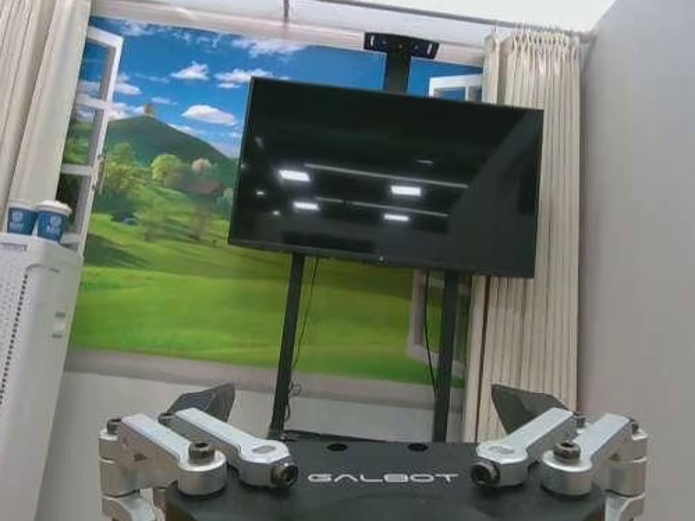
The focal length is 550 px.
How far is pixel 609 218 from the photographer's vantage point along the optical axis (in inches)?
70.16

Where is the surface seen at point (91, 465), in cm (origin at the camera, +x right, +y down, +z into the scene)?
(-82.2, 66.0, 171.1)

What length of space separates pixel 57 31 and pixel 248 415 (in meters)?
1.50

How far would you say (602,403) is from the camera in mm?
1686

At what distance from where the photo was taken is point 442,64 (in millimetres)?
2119

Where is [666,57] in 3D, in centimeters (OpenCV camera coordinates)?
(92.0, -58.6, 159.1)

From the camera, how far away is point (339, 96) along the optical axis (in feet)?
5.88

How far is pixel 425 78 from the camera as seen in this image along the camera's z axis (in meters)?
2.11

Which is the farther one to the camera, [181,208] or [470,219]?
[181,208]

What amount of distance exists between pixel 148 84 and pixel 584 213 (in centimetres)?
165.1

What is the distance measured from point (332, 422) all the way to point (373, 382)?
7.86 inches

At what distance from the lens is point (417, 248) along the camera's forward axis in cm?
172.4

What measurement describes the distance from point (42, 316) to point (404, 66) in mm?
1411

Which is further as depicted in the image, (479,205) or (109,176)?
(109,176)

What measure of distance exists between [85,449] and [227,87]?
4.503 feet

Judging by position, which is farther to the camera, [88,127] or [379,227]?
[88,127]

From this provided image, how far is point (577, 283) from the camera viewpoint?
191.2 cm

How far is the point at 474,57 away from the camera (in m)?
2.10

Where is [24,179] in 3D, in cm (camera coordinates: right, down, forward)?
(-107.2, -27.0, 178.2)

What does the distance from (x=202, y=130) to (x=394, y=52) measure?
0.75 metres

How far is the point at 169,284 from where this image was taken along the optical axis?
74.87 inches
